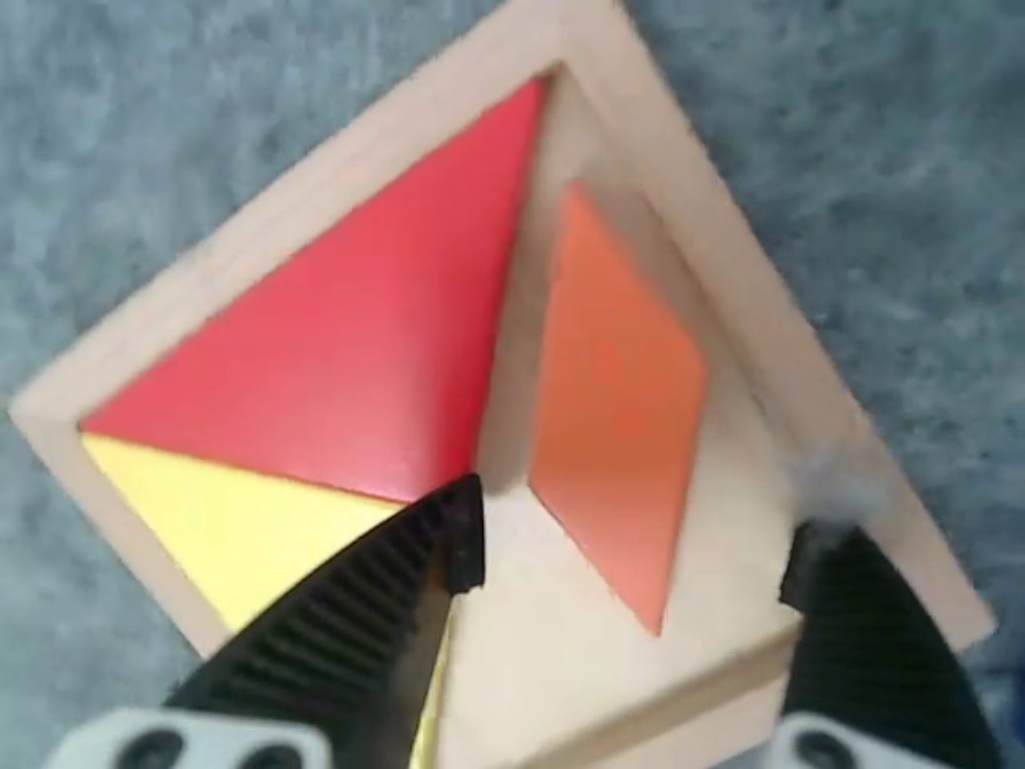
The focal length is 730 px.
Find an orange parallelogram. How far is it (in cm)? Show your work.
Position in the image: (617, 377)
Edges: (539, 399), (699, 422)
Size in pixels = sqrt((699 - 539)^2 + (422 - 399)^2) = 162 px
True size: about 2.7 cm
Depth = focal length * true size / size in pixels = 730 * 2.7 / 162 = 12.2 cm
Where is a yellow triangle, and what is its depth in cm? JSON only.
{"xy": [226, 531], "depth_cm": 14.4}
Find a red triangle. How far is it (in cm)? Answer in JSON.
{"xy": [354, 361], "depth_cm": 13.0}
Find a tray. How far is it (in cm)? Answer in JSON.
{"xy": [729, 281], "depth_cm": 11.5}
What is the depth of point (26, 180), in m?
0.133
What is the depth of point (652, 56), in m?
0.109
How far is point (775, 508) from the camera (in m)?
0.124
